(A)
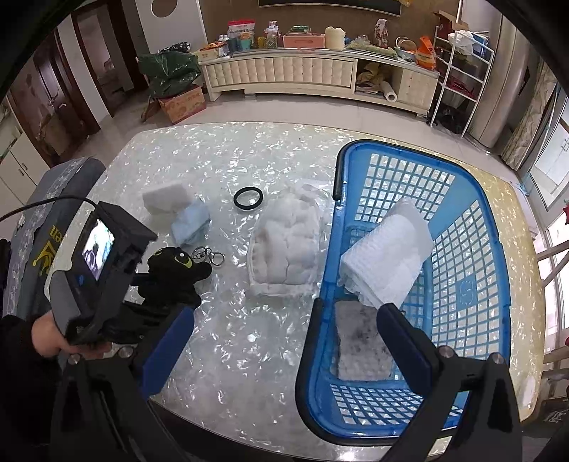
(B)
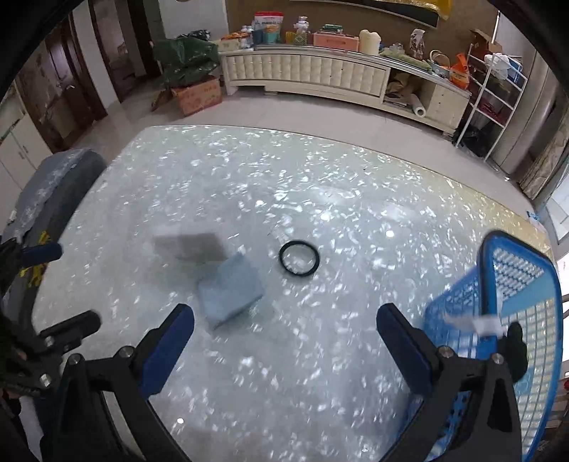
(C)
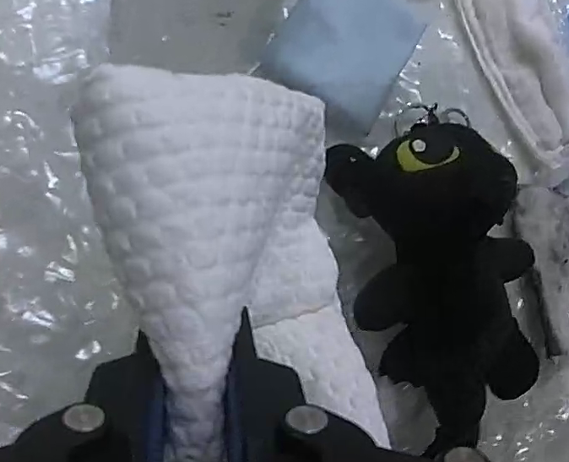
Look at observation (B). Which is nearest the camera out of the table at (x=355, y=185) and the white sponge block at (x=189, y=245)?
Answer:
The white sponge block.
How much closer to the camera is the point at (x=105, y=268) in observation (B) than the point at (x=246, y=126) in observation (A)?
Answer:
21 centimetres.
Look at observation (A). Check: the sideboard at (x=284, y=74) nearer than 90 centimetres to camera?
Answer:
No.
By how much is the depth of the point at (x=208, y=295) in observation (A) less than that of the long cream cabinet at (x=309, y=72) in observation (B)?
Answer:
83 centimetres.
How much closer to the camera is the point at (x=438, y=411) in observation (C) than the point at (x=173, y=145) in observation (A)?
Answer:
27 centimetres.
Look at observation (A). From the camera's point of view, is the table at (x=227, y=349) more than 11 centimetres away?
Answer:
Yes.
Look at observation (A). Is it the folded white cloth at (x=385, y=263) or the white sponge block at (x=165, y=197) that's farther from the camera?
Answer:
The white sponge block.
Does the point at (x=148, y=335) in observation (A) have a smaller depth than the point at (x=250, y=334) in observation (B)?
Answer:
Yes.
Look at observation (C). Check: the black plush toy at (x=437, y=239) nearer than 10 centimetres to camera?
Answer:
No.
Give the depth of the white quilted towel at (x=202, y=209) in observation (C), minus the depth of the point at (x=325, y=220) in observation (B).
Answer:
-19 centimetres.
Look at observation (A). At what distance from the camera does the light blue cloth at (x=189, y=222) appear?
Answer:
Approx. 31 centimetres.
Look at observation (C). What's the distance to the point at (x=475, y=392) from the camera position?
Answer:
Approx. 18 centimetres.
